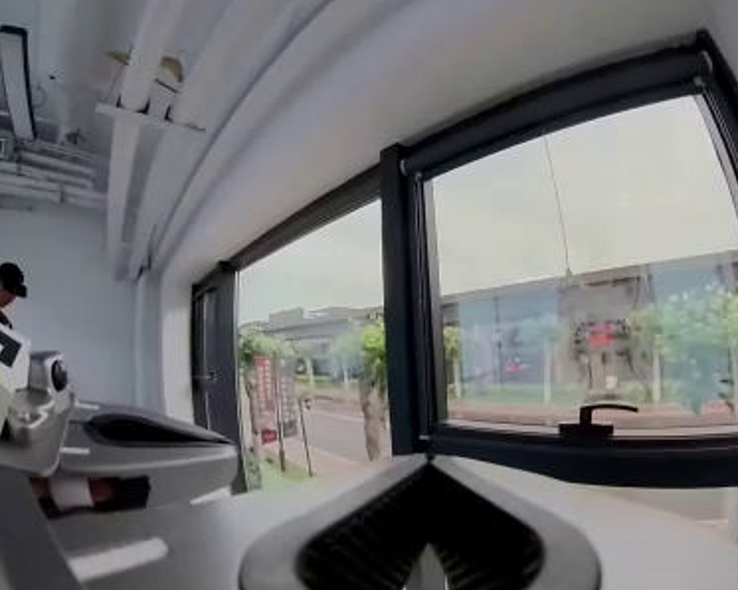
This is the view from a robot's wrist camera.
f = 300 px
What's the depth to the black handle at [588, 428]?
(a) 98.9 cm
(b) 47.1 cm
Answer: b
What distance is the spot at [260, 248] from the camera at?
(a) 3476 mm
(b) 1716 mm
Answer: b
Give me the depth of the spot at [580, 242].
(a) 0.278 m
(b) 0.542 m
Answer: b
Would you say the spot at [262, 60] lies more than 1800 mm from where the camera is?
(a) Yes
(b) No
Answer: b
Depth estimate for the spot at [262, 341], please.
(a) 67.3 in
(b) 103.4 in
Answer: a
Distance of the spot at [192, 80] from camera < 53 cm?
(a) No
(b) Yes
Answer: a
